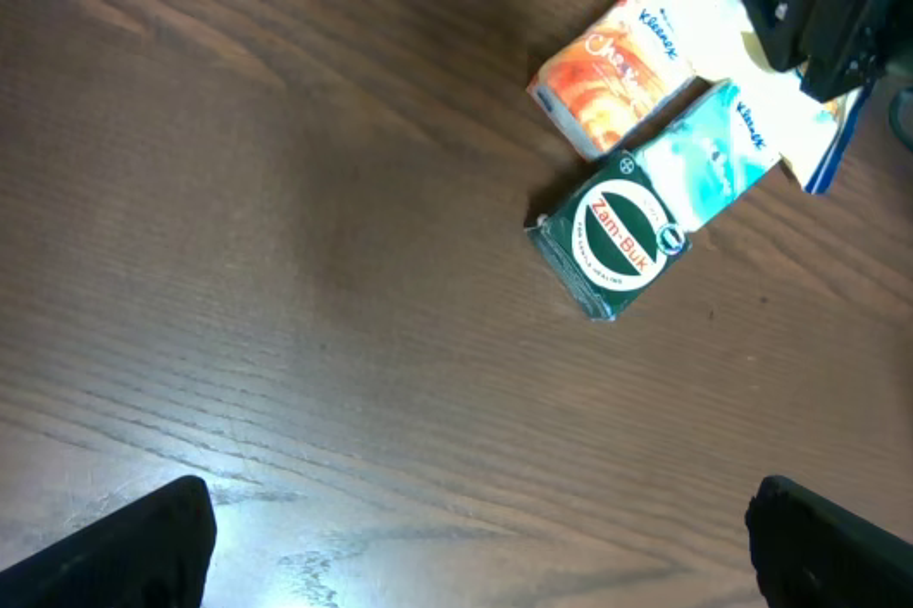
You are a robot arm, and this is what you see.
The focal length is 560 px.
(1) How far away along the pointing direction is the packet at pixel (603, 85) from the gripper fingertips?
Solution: 226mm.
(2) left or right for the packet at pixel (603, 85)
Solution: Right.
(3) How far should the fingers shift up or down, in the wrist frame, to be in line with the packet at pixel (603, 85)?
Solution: 51mm up.
